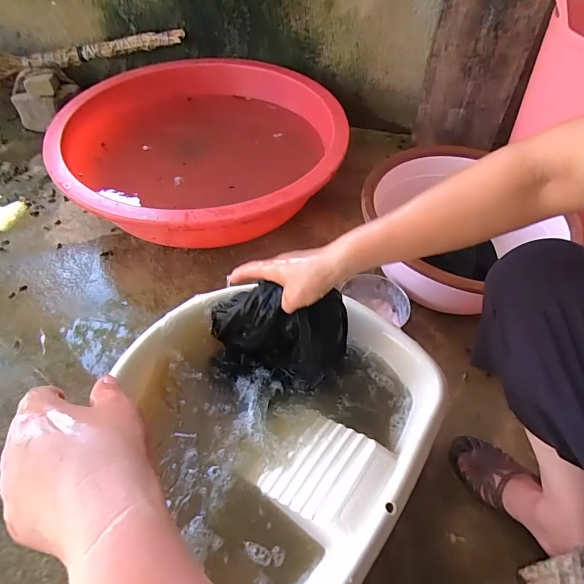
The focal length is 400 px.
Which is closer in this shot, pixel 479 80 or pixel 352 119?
pixel 479 80

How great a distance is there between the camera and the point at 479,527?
1.932 feet

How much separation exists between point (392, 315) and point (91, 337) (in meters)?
0.587

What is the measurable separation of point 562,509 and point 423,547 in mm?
196

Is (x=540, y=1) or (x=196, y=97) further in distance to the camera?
(x=196, y=97)

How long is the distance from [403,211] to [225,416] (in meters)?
0.358

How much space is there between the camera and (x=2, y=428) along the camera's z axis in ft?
2.149

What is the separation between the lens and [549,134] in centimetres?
32.9

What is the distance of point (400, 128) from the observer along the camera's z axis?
4.085ft

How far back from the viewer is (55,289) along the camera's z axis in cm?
83.5

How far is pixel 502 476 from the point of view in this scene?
0.591 metres

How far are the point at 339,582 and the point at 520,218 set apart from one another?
1.291ft

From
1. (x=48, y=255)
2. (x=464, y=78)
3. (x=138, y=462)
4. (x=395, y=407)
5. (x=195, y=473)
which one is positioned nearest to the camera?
(x=138, y=462)

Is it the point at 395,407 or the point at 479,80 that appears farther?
the point at 479,80

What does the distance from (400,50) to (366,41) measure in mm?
100

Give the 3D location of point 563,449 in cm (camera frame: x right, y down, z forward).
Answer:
(29.7, 17.2, 44.1)

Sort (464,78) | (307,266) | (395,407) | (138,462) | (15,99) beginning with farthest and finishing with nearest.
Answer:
(15,99) > (464,78) > (395,407) > (307,266) > (138,462)

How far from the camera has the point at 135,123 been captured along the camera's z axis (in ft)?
3.481

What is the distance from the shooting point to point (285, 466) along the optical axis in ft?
1.702

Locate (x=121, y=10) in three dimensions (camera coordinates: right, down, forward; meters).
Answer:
(-0.457, -0.753, 1.076)

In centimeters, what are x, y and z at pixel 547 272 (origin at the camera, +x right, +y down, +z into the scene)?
(27.1, -2.0, 42.8)

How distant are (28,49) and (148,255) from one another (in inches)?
31.95

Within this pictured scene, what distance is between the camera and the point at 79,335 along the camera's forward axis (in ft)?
2.525
